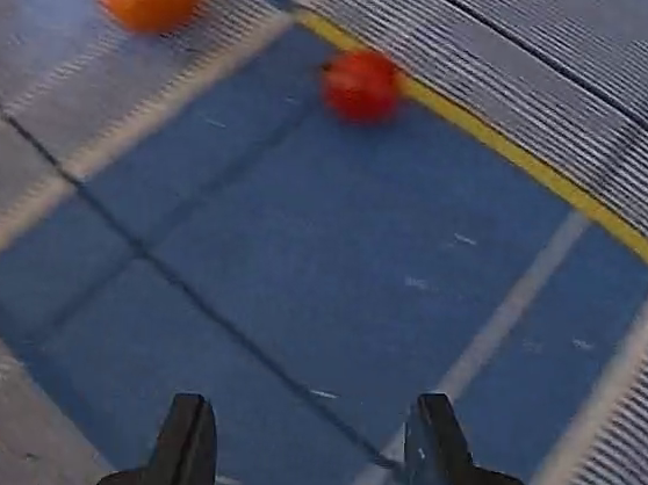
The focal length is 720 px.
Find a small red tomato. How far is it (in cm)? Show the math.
Position in the image: (359, 80)
Endpoints: (323, 87), (400, 87)
Size in pixels = 400 - 323 = 77 px
True size ≈ 2.5 cm
Distance from the camera = focal length × true size / size in pixels = 720 × 2.5 / 77 = 23.4 cm
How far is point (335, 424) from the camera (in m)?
0.187
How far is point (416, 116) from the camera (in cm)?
24.4
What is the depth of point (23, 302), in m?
0.200
